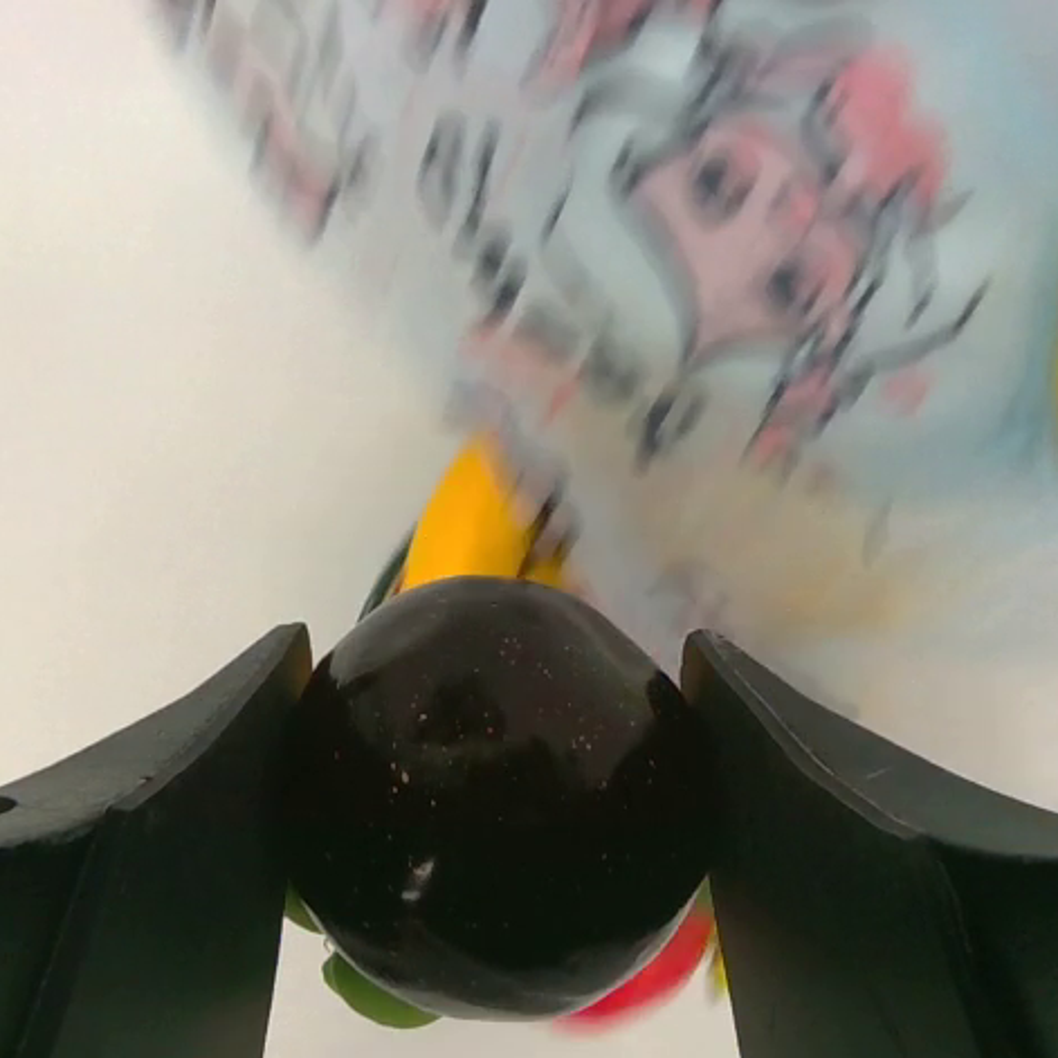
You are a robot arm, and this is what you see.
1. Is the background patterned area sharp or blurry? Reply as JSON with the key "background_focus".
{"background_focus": "blurry"}
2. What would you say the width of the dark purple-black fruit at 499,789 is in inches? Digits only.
2.5
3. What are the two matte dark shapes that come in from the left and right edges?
They are the jaws of the gripper.
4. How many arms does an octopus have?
An octopus has eight arms.
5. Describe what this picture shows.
A gripper with two dark jaws holds a shiny, rounded, near-black object, with yellow, green and red things partly visible behind it and a blurred cartoon-like pattern on a pale surface.
